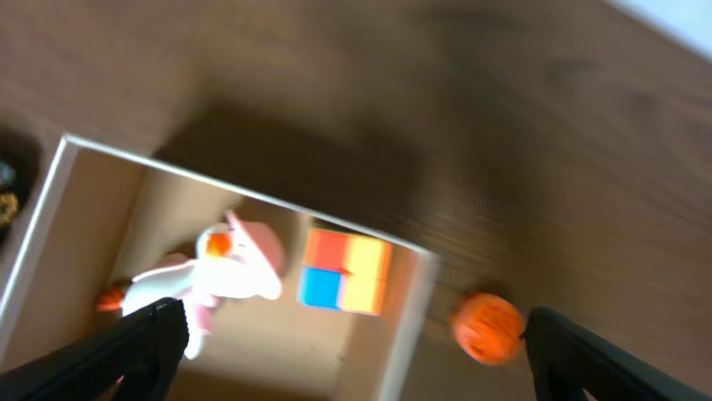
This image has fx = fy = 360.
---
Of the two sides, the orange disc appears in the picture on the right.
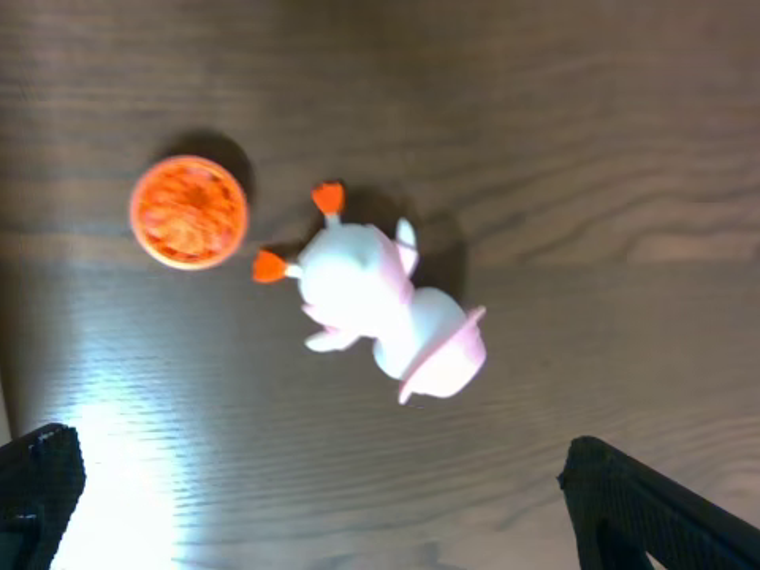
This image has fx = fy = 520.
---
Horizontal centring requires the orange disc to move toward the right.
